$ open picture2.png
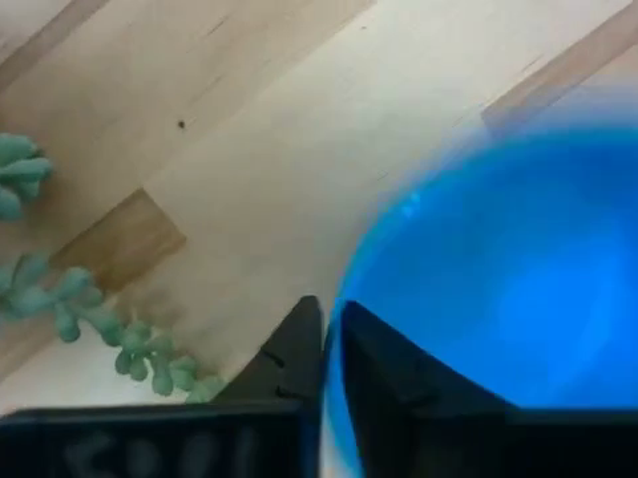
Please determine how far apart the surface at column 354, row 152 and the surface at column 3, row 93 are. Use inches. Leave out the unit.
4.6
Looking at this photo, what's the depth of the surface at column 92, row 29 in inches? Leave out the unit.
5.2
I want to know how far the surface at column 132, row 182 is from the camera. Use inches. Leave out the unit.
5.6
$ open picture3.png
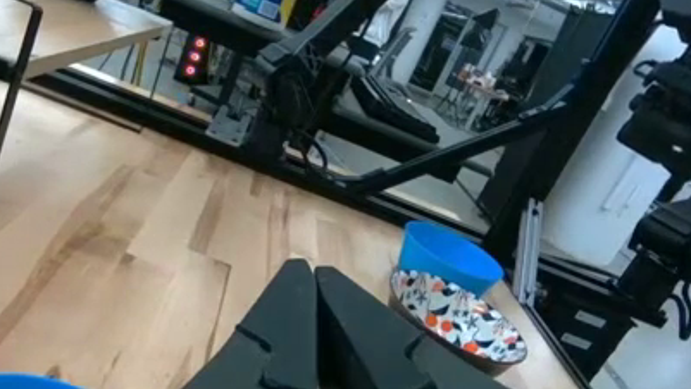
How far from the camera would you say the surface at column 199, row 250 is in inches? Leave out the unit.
22.3
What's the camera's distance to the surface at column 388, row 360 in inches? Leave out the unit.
2.8
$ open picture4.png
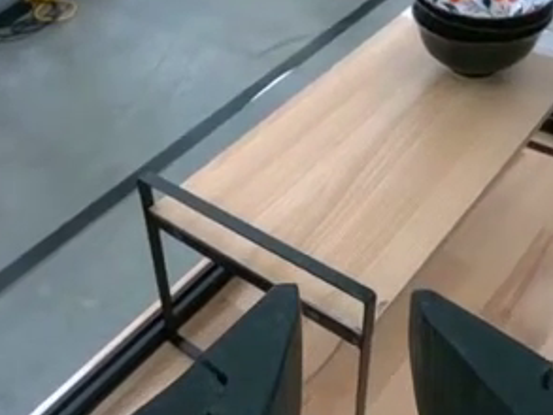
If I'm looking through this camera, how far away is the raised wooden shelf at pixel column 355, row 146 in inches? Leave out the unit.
19.5
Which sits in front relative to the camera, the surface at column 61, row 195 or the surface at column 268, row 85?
surface at column 61, row 195
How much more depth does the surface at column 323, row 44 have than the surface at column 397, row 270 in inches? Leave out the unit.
87.6
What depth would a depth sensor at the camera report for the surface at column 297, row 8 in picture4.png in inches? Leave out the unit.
113.8
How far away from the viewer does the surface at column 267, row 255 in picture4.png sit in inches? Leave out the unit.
16.1
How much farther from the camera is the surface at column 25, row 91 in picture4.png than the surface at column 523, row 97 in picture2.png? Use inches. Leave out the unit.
95.2
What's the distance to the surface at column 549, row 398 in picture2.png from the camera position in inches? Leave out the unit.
5.8
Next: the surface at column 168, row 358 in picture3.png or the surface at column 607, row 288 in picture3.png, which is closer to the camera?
surface at column 168, row 358 in picture3.png
